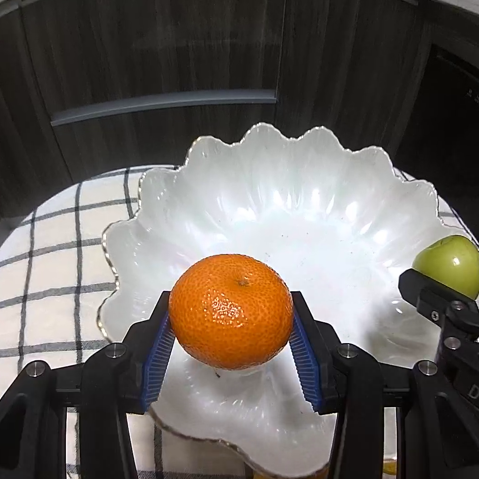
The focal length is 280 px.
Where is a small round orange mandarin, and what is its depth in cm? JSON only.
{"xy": [230, 306], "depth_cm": 8.7}
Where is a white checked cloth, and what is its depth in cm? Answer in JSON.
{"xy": [48, 280], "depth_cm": 22.5}
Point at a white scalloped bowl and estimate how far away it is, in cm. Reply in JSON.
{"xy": [331, 216], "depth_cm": 26.7}
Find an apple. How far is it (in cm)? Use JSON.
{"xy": [452, 261], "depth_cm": 11.4}
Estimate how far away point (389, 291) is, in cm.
21.6
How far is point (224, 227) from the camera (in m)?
0.26
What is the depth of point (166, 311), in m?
0.10
